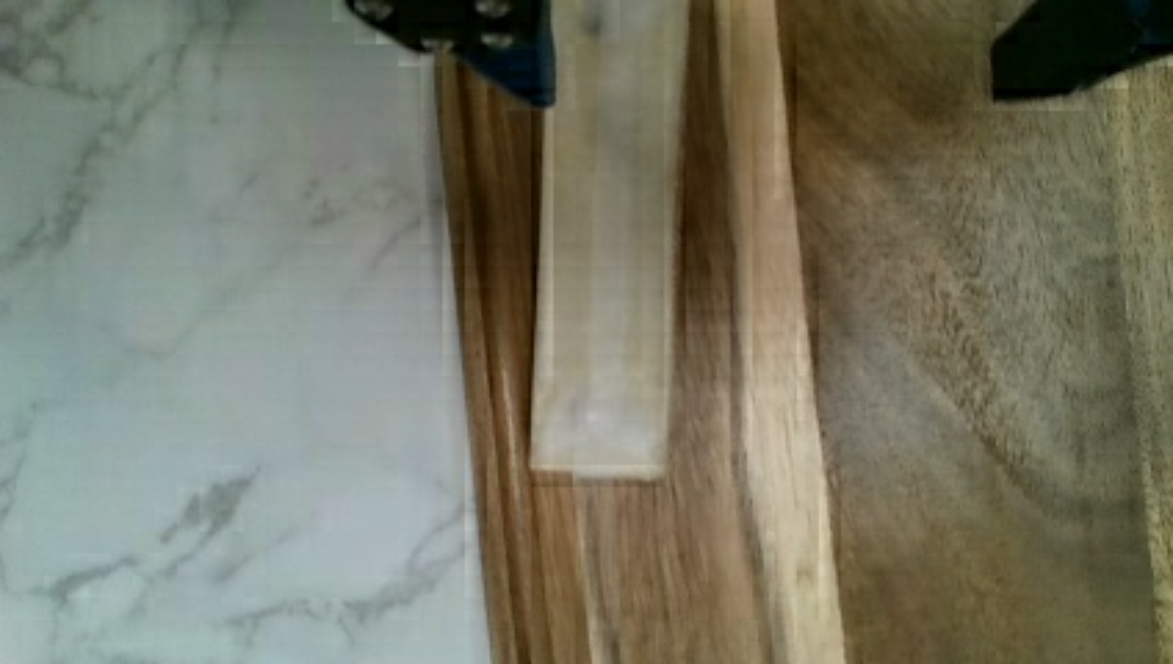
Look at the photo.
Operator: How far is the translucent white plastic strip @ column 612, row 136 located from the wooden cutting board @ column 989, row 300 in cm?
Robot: Around 10.2 centimetres
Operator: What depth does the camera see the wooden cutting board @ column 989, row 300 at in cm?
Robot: Around 21.0 centimetres
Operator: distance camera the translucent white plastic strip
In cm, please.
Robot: Around 22.3 centimetres
